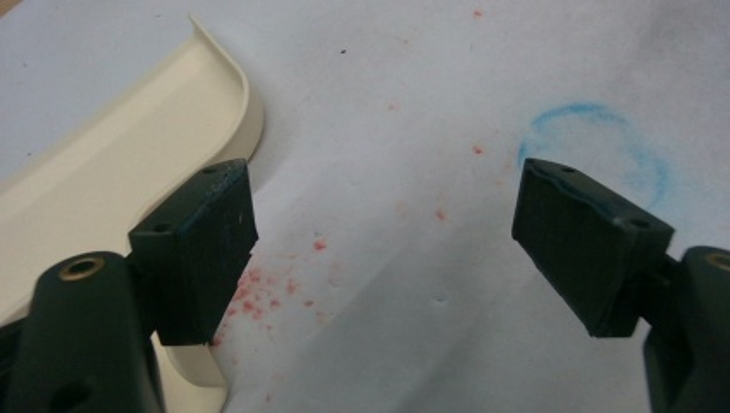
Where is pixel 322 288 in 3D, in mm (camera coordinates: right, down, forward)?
(-15, 29, 133)

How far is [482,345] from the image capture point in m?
0.113

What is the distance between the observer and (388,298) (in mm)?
126

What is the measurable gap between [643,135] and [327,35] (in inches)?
5.61

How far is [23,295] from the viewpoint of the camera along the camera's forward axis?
6.36 inches

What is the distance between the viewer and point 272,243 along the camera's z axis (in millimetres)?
146

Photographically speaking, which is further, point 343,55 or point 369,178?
point 343,55

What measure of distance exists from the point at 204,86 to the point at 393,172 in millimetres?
116

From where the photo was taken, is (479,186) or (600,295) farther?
(479,186)

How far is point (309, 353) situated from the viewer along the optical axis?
12.5cm

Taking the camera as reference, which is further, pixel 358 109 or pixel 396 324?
pixel 358 109

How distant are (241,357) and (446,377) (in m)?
0.070

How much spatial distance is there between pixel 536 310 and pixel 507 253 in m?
0.019

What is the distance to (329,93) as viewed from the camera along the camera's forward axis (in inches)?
6.70

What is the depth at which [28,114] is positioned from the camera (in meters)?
0.224

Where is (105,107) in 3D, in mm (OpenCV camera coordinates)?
(-143, -55, 205)

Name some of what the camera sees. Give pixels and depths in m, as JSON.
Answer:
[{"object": "dustpan", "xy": [112, 162], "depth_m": 0.185}]

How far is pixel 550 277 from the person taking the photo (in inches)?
3.70
